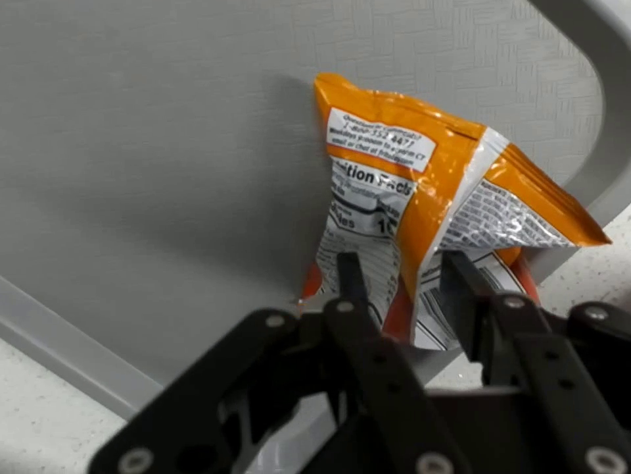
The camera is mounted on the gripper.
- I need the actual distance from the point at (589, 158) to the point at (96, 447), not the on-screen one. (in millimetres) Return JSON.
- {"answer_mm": 320}
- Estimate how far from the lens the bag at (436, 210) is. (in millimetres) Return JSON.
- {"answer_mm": 164}
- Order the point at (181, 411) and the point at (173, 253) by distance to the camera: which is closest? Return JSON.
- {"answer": "point at (181, 411)"}
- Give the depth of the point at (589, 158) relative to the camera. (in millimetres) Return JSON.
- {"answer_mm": 210}
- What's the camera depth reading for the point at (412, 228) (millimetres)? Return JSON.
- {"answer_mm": 169}
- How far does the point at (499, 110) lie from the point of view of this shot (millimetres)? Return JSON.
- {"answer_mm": 207}
